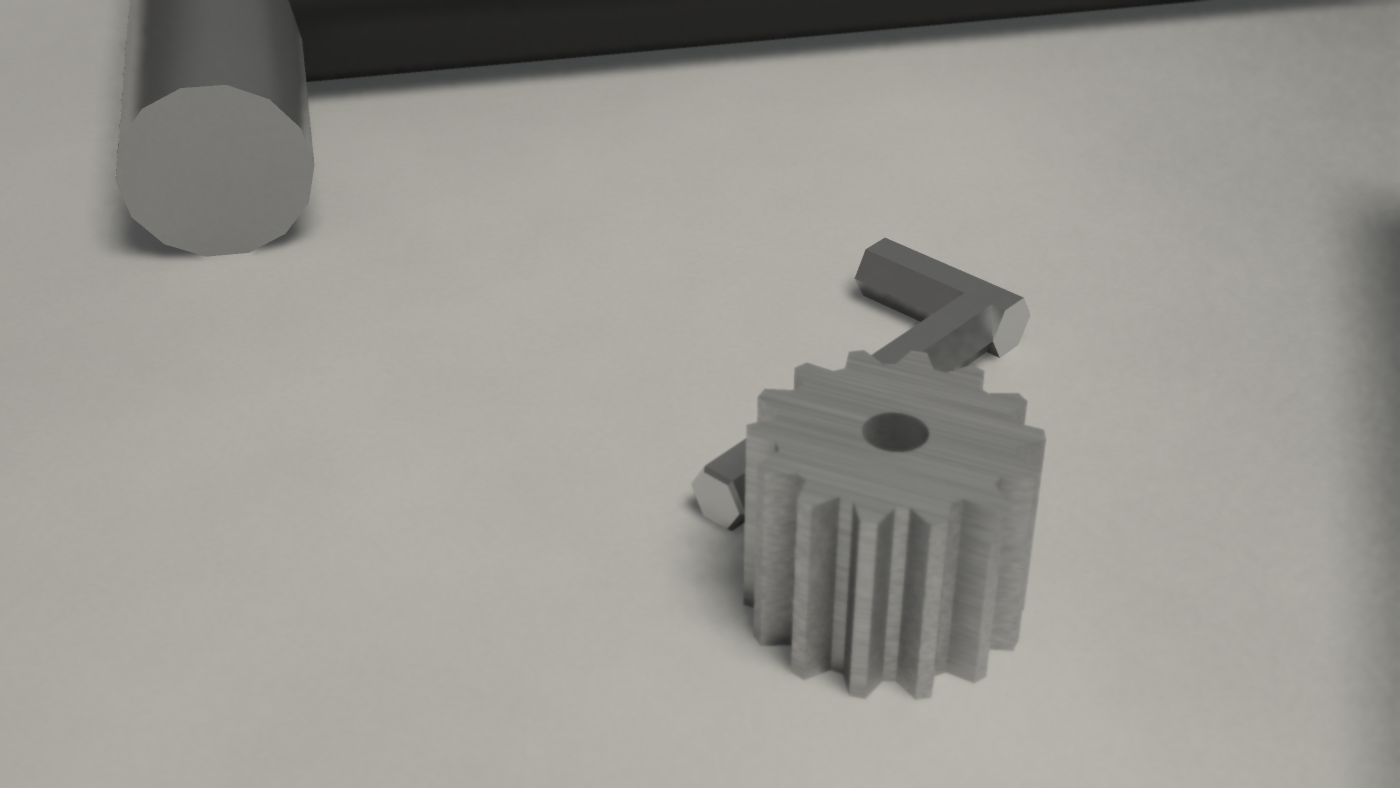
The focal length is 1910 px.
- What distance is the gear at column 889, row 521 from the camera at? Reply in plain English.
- The gear at column 889, row 521 lies at roughly 18.8 centimetres from the camera.
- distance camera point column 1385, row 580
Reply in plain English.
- The depth of point column 1385, row 580 is 21.5 centimetres.
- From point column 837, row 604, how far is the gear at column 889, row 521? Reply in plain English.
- Between point column 837, row 604 and the gear at column 889, row 521, the distance is 1.4 centimetres.
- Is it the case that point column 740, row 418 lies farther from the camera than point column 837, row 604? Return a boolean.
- True
